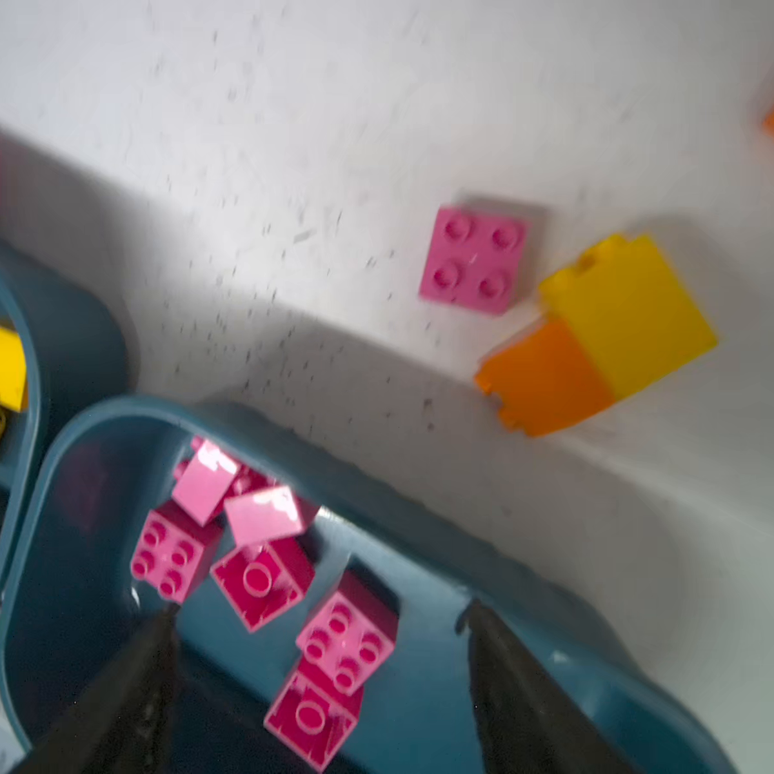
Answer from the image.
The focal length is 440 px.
Which way would you flick the pink square brick near (475,243), right or left from the camera's view, to shrink its gap to the yellow brick near (630,313)?
Answer:
right
If the robot finishes with the pink square brick near (475,243) and moves on to the yellow brick near (630,313), is its sideways motion in the image to the right or left?
Answer:
right
